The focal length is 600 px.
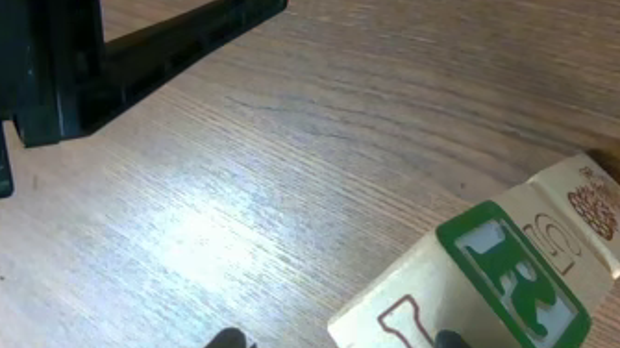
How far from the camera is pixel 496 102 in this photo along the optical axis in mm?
209

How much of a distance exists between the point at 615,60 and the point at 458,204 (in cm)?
7.4

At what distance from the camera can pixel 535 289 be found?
0.105 m

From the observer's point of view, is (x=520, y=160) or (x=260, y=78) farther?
(x=260, y=78)

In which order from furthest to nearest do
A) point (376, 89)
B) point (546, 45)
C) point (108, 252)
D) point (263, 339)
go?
point (108, 252), point (263, 339), point (376, 89), point (546, 45)

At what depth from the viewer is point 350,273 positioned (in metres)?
0.257

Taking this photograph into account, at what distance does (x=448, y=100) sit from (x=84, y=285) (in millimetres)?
268

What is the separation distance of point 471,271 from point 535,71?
0.126 meters

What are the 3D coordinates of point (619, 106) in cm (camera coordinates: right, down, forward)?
(9.9, -2.1, 18.5)

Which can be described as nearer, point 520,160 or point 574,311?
point 574,311

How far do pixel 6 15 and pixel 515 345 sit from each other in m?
0.106

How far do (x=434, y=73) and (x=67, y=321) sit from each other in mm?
299

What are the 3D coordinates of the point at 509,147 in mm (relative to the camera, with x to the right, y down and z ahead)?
(71, -10, 208)

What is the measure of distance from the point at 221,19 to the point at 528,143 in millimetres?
111

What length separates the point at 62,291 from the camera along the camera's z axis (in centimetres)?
39.8

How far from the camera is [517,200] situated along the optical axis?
4.86 inches

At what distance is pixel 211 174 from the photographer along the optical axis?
30.1 cm

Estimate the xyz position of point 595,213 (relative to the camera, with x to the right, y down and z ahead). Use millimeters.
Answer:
(73, 10, 150)

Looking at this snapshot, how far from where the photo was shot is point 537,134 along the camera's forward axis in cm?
20.2

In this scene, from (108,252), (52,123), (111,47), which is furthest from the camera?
(108,252)

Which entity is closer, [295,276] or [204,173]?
[295,276]

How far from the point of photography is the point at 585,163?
176 millimetres

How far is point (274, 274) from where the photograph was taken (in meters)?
0.283
